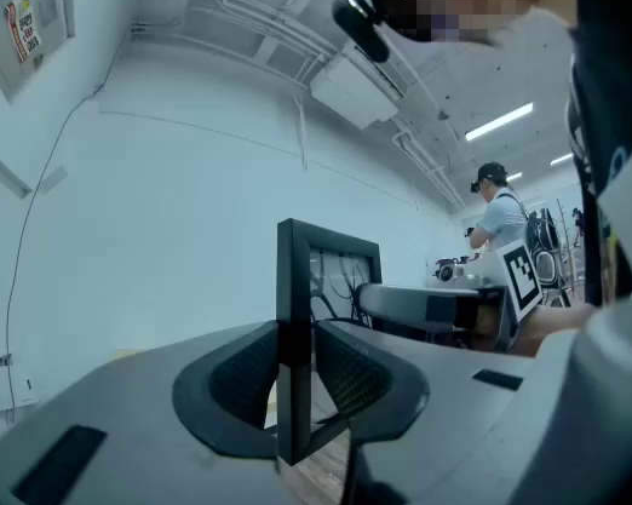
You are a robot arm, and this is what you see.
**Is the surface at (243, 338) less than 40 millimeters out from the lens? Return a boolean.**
False

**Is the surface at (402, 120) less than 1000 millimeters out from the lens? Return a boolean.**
False

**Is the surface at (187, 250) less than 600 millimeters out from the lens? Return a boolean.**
False

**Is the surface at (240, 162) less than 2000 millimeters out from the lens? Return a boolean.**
True

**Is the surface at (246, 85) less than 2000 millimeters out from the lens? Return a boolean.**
True

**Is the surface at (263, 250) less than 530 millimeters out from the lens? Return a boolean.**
False

